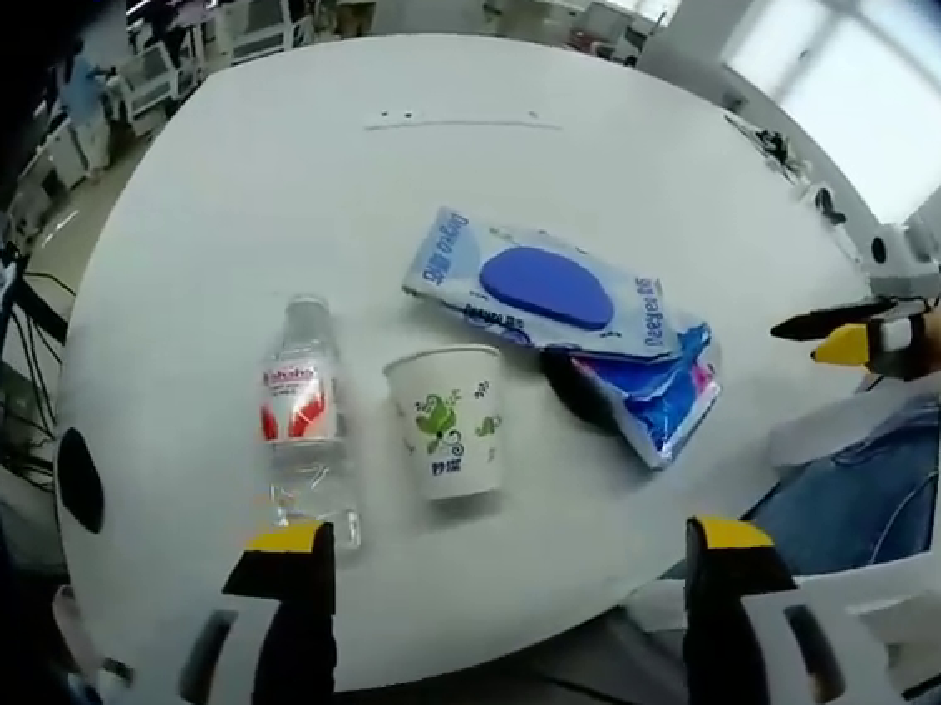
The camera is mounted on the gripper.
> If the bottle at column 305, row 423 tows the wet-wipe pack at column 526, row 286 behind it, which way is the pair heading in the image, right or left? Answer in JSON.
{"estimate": "left"}
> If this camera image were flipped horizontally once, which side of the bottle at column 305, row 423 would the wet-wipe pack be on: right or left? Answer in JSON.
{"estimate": "left"}
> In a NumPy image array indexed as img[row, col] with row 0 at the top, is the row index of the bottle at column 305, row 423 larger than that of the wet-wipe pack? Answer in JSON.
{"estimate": "yes"}
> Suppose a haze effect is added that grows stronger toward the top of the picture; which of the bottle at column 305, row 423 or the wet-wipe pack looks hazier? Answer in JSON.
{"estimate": "the wet-wipe pack"}
